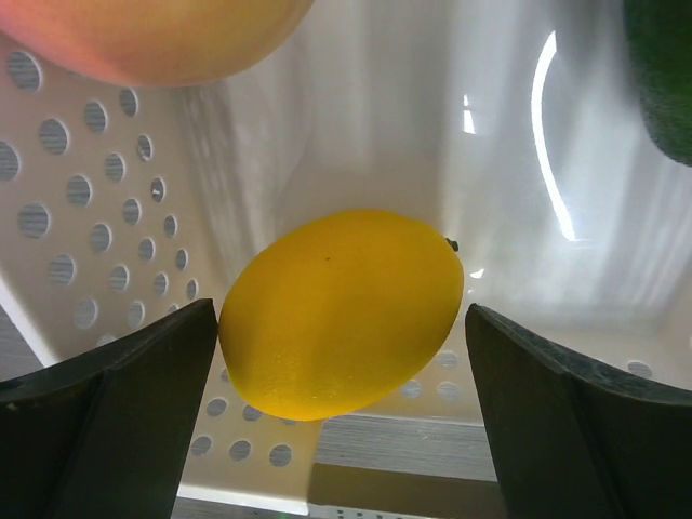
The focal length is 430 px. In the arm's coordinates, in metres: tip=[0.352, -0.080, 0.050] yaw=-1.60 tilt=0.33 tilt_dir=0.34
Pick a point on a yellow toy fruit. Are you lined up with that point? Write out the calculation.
Yellow toy fruit: pixel (340, 313)
Where the gripper would land: (339, 309)
Error right in the picture ≈ 0.003 m
Error up in the picture ≈ 0.015 m
Picture right, in the arm's axes = (cos(yaw), sin(yaw)) = (cos(-1.60), sin(-1.60)) = (-0.029, -1.000)
Picture up, in the arm's axes = (-sin(yaw), cos(yaw)) = (1.000, -0.029)
Move = error right * picture right + error up * picture up = 0.003 * (-0.029, -1.000) + 0.015 * (1.000, -0.029) = (0.015, -0.003) m
New position = tip + move = (0.352, -0.080) + (0.015, -0.003) = (0.367, -0.083) m
Distance to move = sqrt(0.015^2 + (-0.003)^2) = 0.015 m
Lined up (within 0.02 m)? 0.015 < 0.02, so yes
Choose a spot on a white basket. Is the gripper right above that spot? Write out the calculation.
White basket: pixel (438, 116)
Where the gripper would land: (339, 309)
Error right in the picture ≈ 0.028 m
Error up in the picture ≈ 0.060 m
Picture right, in the arm's axes = (cos(yaw), sin(yaw)) = (cos(-1.60), sin(-1.60)) = (-0.029, -1.000)
Picture up, in the arm's axes = (-sin(yaw), cos(yaw)) = (1.000, -0.029)
Move = error right * picture right + error up * picture up = 0.028 * (-0.029, -1.000) + 0.060 * (1.000, -0.029) = (0.059, -0.030) m
New position = tip + move = (0.352, -0.080) + (0.059, -0.030) = (0.411, -0.110) m
Distance to move = sqrt(0.059^2 + (-0.030)^2) = 0.066 m
Lined up (within 0.02 m)? 0.066 >= 0.02, so no
